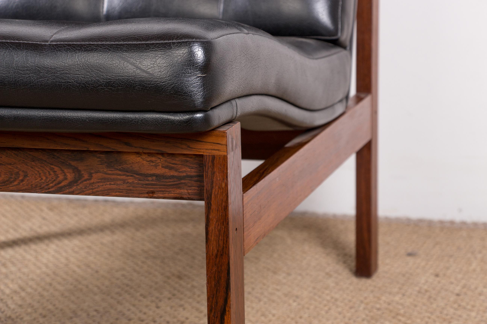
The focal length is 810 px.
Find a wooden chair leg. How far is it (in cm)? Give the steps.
Position in the image: (366, 211)
Endpoints: (366, 276), (367, 142)
Size in the image = √((367 - 366)² + (276 - 142)²) = 134 px
True size ≈ 23.0 cm
Distance from the camera = focal length × true size / size in the image = 810 × 23.0 / 134 = 139.0 cm
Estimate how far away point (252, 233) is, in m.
0.949
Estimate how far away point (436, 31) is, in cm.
163.2
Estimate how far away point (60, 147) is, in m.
0.922
